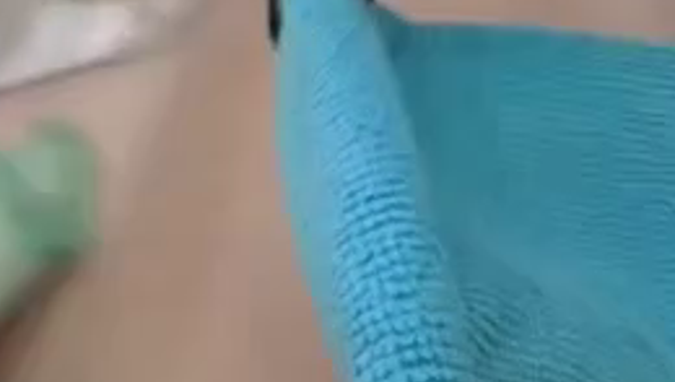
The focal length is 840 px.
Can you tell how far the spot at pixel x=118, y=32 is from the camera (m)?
0.37 m
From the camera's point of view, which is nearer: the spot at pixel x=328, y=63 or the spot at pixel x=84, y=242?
the spot at pixel x=328, y=63
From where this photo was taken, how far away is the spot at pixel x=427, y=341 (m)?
0.09 m
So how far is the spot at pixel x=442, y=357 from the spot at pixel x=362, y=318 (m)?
0.01 m
